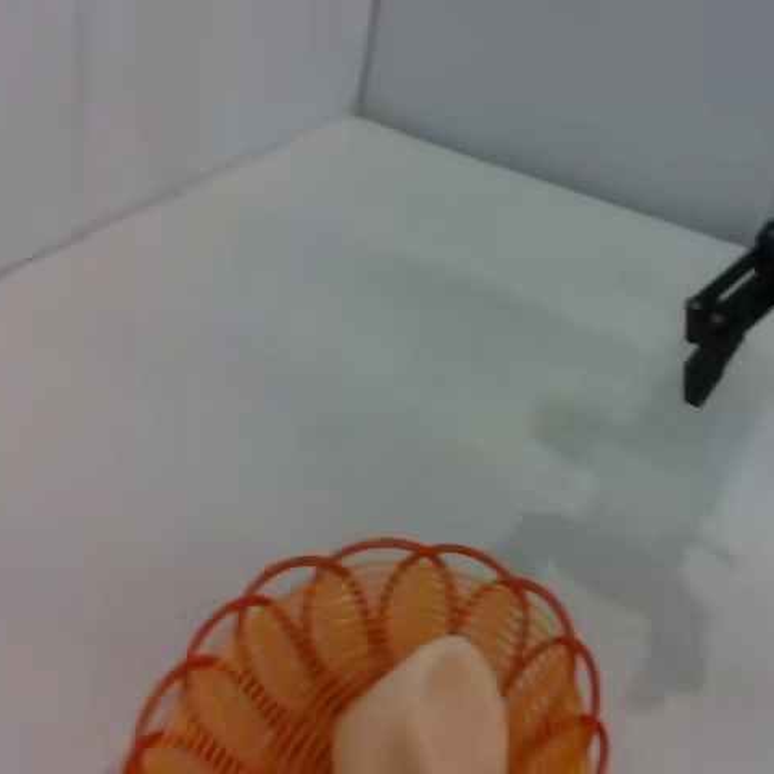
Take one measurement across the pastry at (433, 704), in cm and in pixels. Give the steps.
Physical size ≈ 4.7 cm
Edge pixels: (353, 704), (503, 704)
Size in the image = 503 - 353 = 150 px
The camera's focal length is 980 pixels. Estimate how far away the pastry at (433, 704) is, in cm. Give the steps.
Distance = focal length × physical size / size in the image = 980 × 4.7 / 150 = 30.7 cm
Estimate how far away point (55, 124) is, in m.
0.526
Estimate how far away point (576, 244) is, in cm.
77.0
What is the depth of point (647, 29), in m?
0.803
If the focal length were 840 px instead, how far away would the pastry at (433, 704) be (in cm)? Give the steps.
Distance = focal length × physical size / size in the image = 840 × 4.7 / 150 = 26.3 cm
